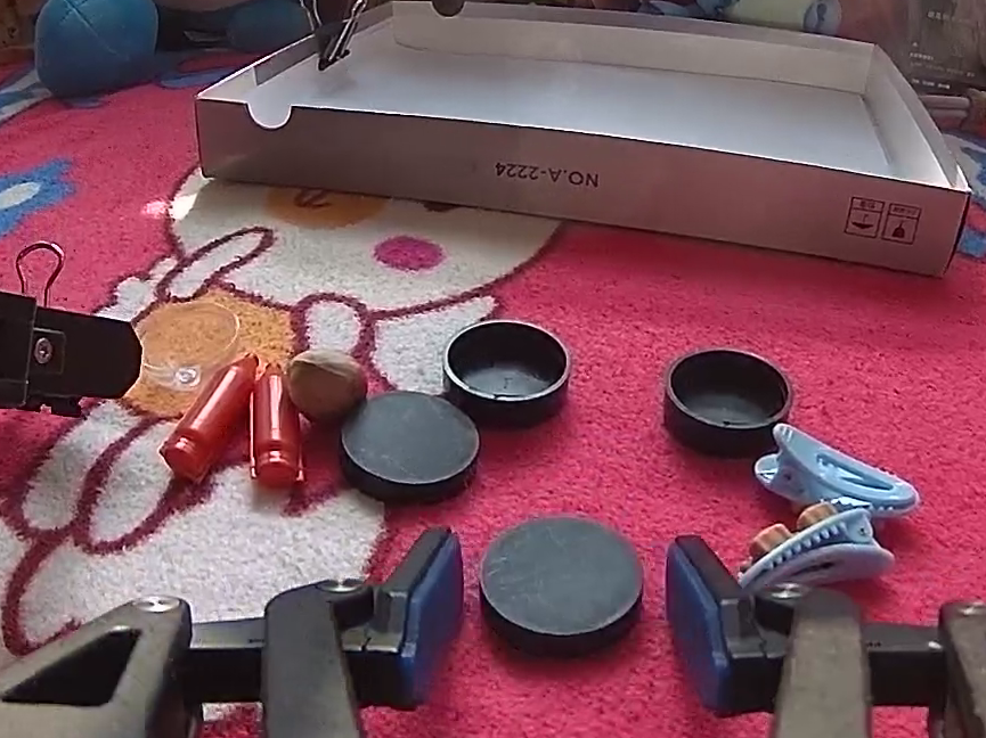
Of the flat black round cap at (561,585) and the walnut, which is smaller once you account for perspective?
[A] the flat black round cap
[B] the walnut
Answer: B
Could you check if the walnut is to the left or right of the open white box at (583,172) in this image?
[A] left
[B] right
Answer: A
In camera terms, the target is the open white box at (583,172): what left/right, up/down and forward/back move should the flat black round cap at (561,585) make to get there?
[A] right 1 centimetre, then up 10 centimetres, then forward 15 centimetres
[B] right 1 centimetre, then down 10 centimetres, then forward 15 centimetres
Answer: A
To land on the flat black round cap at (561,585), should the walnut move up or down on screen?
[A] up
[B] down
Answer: B
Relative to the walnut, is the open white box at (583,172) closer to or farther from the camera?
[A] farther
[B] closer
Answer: A
